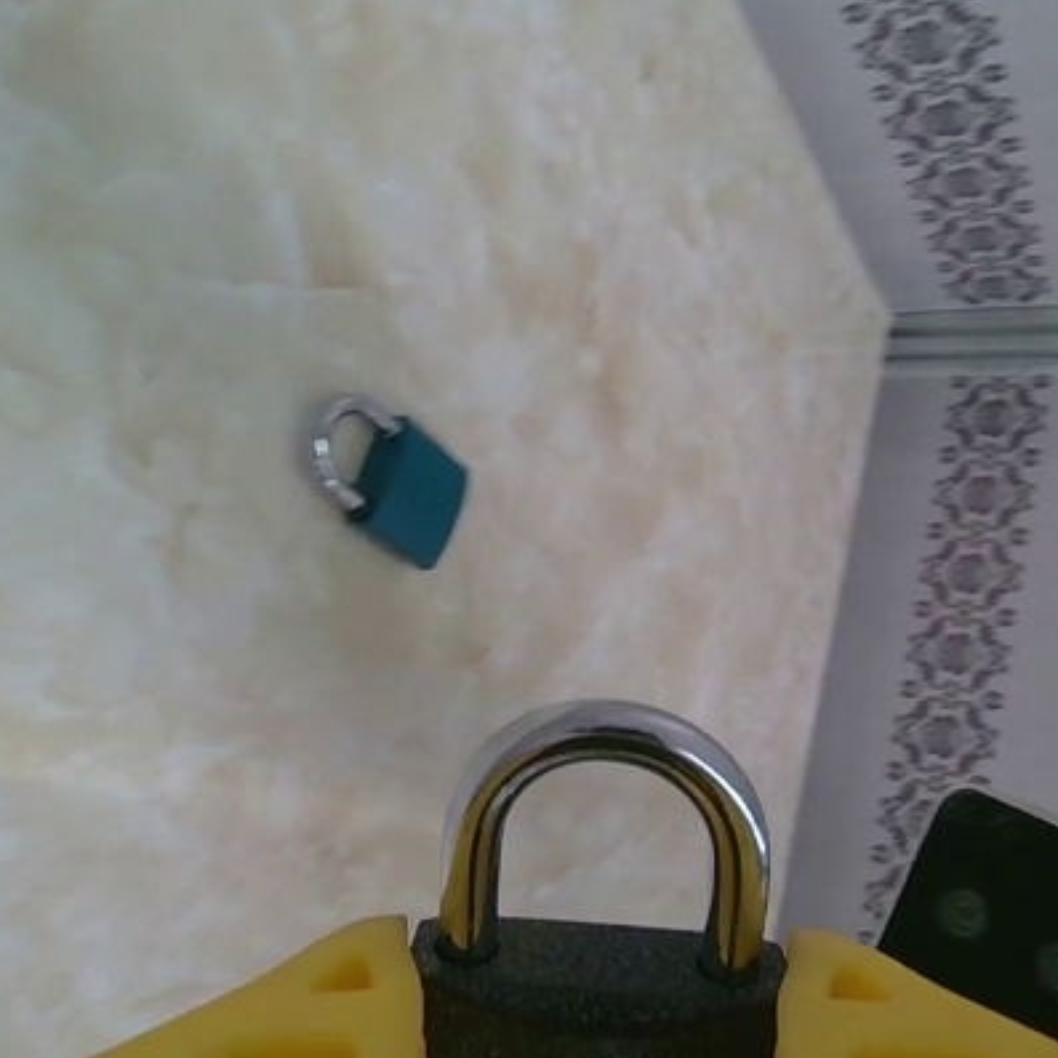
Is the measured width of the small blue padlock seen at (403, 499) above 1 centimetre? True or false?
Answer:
True
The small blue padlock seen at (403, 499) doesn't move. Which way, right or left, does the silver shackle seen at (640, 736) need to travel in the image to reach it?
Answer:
Left
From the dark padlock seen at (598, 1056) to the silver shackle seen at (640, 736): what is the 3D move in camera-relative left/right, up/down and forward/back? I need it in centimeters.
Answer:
Right: 0.3 centimetres, up: 2.5 centimetres and back: 0.1 centimetres
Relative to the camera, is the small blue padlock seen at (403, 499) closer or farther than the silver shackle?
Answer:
Farther
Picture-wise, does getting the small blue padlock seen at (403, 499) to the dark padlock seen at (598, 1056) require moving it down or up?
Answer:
Down
